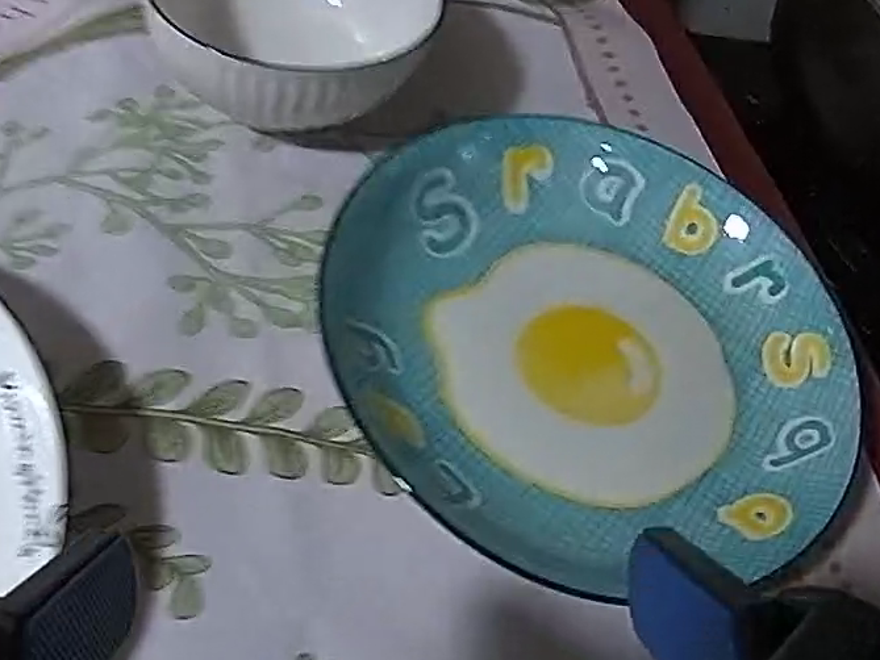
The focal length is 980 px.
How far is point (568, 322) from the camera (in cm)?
35.3
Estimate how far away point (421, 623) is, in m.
0.282
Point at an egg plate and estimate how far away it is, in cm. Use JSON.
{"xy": [579, 342], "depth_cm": 34.8}
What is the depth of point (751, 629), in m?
0.103
